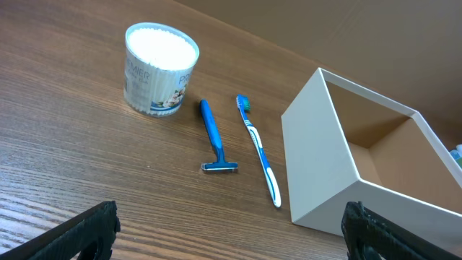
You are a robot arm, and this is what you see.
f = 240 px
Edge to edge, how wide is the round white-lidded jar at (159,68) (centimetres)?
6.9 centimetres

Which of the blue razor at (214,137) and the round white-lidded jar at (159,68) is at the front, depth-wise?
The round white-lidded jar

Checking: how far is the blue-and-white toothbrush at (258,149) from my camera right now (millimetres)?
313 millimetres

